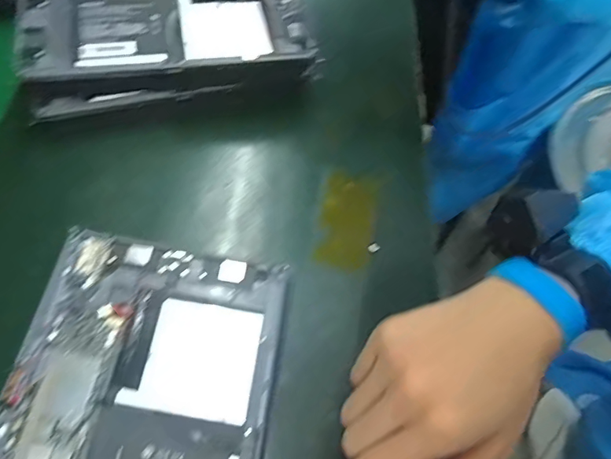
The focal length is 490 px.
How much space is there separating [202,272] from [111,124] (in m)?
0.164

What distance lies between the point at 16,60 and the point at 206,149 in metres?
0.173

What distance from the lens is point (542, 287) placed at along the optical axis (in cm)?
29.8

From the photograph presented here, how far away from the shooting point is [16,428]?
293 millimetres

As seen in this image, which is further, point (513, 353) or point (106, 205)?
point (106, 205)

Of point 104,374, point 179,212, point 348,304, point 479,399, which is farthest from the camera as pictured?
point 179,212

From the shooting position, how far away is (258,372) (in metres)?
0.334

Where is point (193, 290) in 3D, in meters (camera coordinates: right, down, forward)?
(-0.082, 0.044, 0.352)

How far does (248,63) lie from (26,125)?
0.195 meters

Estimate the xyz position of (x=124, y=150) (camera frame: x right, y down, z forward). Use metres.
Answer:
(-0.160, -0.069, 0.417)

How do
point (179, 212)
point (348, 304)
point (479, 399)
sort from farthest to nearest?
point (179, 212) → point (348, 304) → point (479, 399)

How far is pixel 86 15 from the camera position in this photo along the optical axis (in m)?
0.421

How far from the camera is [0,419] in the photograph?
29.4 centimetres

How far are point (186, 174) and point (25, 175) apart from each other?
0.437 feet

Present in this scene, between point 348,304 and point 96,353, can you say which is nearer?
point 96,353

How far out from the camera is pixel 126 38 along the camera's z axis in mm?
416

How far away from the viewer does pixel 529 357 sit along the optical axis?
0.287 meters

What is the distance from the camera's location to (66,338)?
1.056ft

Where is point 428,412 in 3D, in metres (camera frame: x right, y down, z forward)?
(0.064, 0.096, 0.266)

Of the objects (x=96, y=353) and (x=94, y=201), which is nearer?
(x=96, y=353)

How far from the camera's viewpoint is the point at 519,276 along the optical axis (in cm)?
30.4

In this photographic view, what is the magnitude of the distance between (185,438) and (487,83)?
0.630 metres

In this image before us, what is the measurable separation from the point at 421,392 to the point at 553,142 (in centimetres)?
70.8
